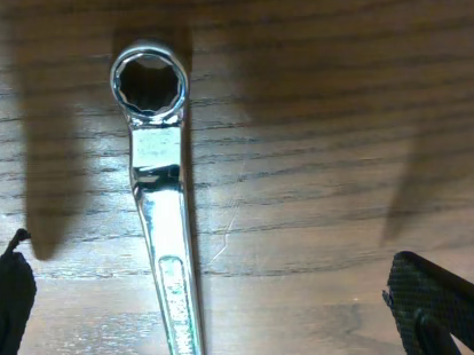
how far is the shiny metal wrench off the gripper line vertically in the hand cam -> Up 5.2 cm
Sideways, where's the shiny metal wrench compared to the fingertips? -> Left 1.2 cm
